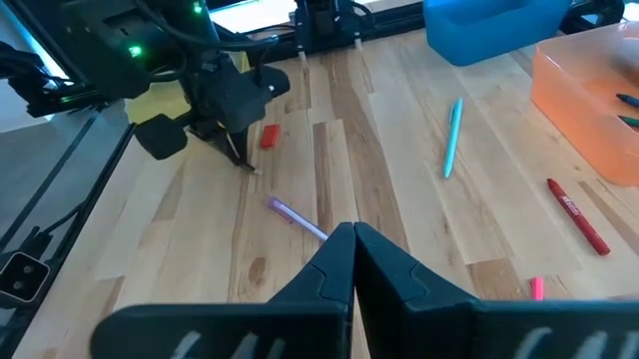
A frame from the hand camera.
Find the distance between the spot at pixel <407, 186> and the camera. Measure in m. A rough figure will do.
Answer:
Approximately 0.36 m
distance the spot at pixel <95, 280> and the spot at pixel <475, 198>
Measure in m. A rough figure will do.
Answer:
Approximately 0.42 m
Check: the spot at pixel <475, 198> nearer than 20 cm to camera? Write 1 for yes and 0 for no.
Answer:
0
